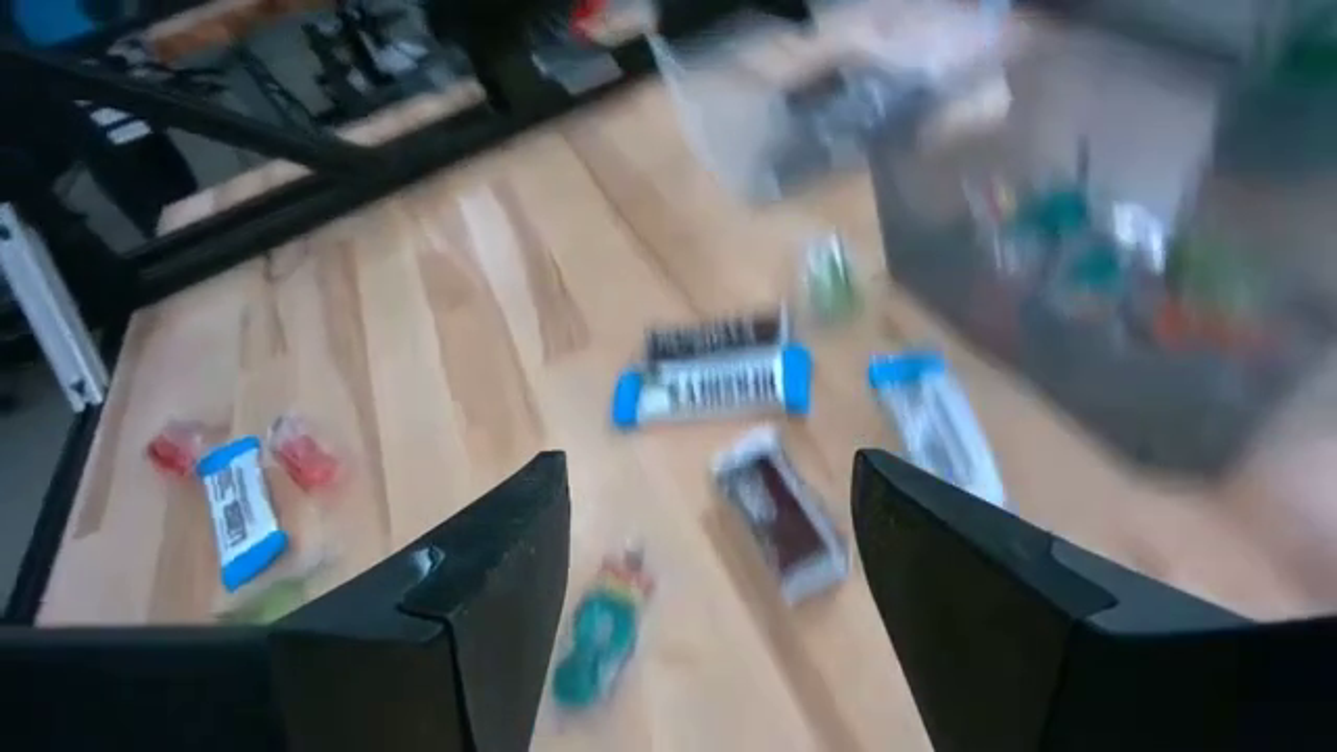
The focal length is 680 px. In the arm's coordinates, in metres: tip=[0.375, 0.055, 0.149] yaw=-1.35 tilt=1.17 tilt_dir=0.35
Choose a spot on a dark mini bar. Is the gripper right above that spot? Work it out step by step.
Dark mini bar: at (778, 508)
Where the gripper would land: below the picture
Gap right in the picture ≈ -0.007 m
Gap up in the picture ≈ 0.089 m
Picture right, in the arm's axes = (cos(yaw), sin(yaw)) = (cos(-1.35), sin(-1.35)) = (0.219, -0.976)
Picture up, in the arm's axes = (-sin(yaw), cos(yaw)) = (0.976, 0.219)
Move = gap right × picture right + gap up × picture up = -0.007 × (0.219, -0.976) + 0.089 × (0.976, 0.219) = (0.085, 0.026) m
Goal = tip + move = (0.375, 0.055) + (0.085, 0.026) = (0.460, 0.081) m
Length of the move = √(0.085² + 0.026²) = 0.089 m
Lined up (within 0.02 m)? 0.089 ≥ 0.02, so no
